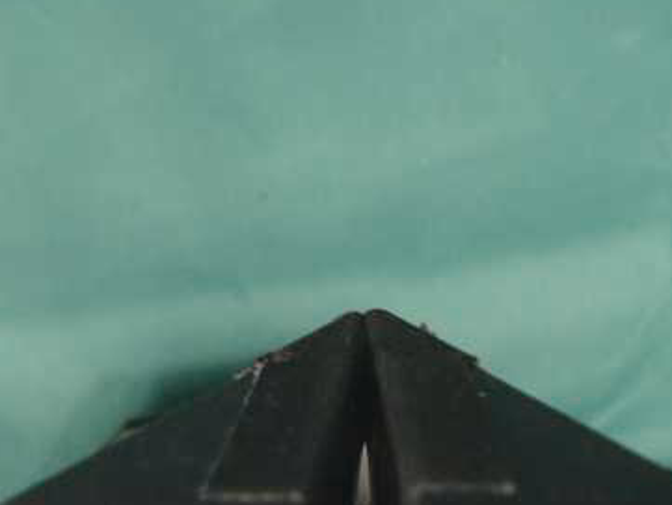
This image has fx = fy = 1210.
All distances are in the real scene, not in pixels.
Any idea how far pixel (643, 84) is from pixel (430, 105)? 6.0 cm.
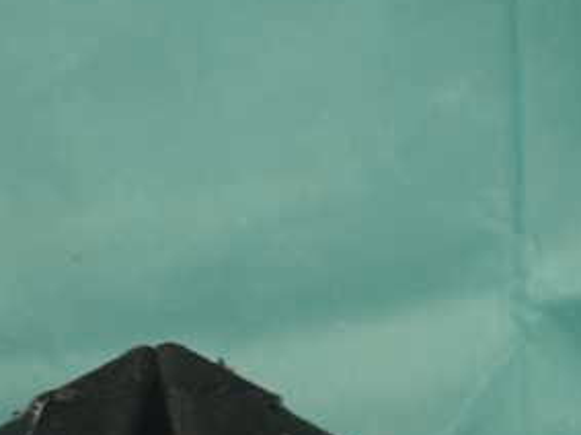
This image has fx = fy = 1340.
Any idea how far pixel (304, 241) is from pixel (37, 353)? 8.5 cm.
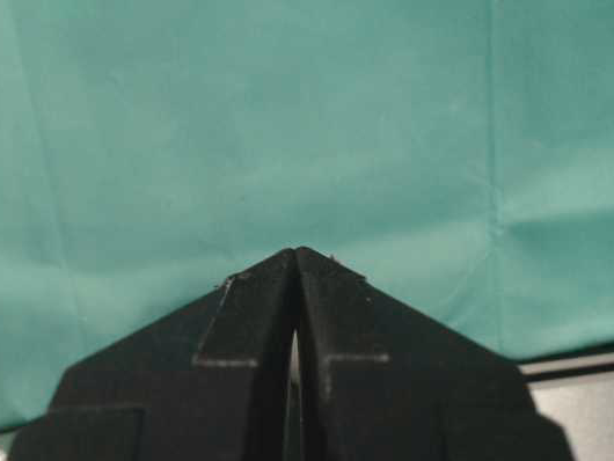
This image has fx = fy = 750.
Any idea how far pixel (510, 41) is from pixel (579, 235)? 10.5 cm.
